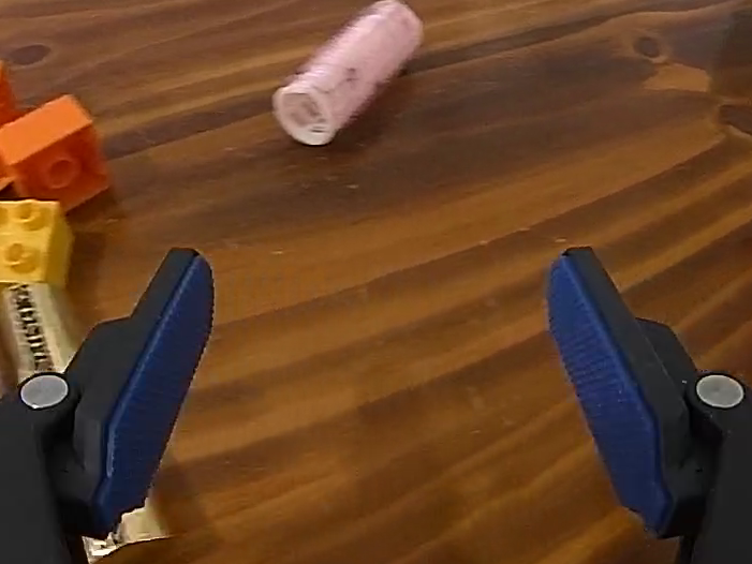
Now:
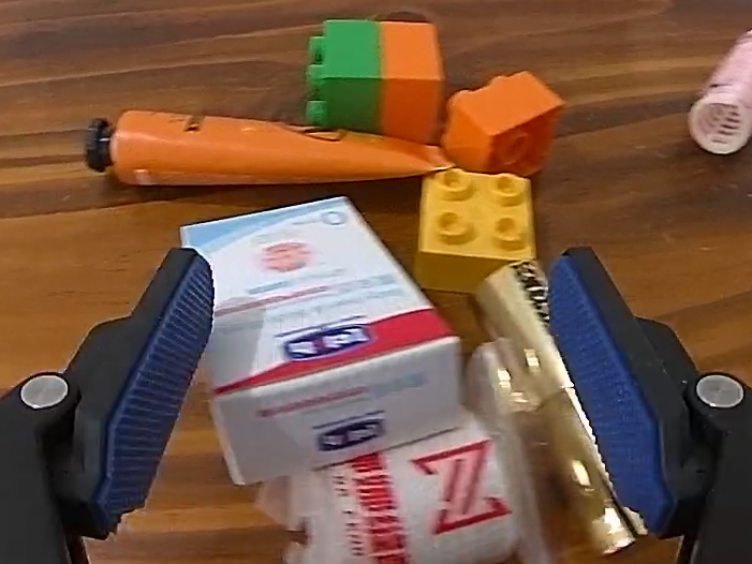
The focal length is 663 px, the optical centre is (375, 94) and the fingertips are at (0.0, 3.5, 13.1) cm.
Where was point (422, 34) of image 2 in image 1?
out of view
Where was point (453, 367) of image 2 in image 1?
out of view
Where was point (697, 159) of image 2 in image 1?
[294, 153]
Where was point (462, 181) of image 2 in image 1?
out of view
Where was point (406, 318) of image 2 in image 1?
out of view
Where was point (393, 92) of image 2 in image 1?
out of view
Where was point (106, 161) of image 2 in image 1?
out of view
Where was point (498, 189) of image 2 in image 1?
[18, 215]
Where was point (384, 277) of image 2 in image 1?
out of view
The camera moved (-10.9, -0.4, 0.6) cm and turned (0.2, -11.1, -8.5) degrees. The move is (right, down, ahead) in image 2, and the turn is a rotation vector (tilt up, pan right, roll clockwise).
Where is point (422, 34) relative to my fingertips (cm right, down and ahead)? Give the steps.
Same point in image 1: out of view, so can't triangulate
Depth ≈ 22.4 cm
Right of the camera = (x - centre x) * depth / focal length = (422 - 375) * 22.4 / 663 = 1.6 cm
Down from the camera = (y - centre y) * depth / focal length = (34 - 94) * 22.4 / 663 = -2.0 cm
From the fingertips = (right, down, depth) - fingertips = (1.6, -2.0, 22.4) - (0.0, 3.5, 13.1) = (1.6, -5.5, 9.3) cm
Between the fingers? no
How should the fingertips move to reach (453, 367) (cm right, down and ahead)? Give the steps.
Same point in image 1: out of view, so can't triangulate
Depth ≈ 11.3 cm
Right of the camera ≈ 1.4 cm
Down from the camera ≈ 5.0 cm
From the fingertips = (right, down, depth) - fingertips = (1.4, 5.0, 11.3) - (0.0, 3.5, 13.1) = (1.4, 1.5, -1.8) cm
Between the fingers? yes
